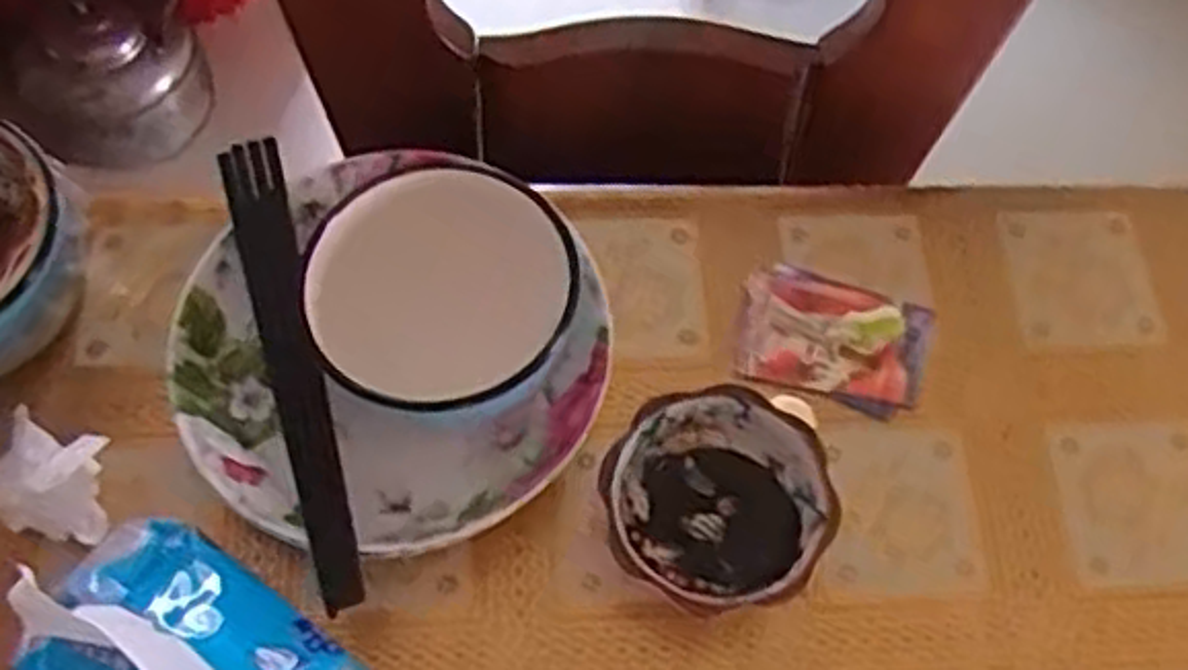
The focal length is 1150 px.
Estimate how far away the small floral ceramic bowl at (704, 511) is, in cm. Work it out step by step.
Endpoints: (600, 497), (839, 497)
Physical size ≈ 11.0 cm
Apparent size = 839 − 600 = 239 px
Distance from the camera = focal length × physical size / apparent size = 1150 × 11.0 / 239 = 52.9 cm
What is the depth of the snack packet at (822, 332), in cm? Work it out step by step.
Endpoints: (740, 311), (924, 367)
Physical size ≈ 9.8 cm
Apparent size = √((924 − 740)² + (367 − 311)²) = 192 px
Distance from the camera = focal length × physical size / apparent size = 1150 × 9.8 / 192 = 58.7 cm
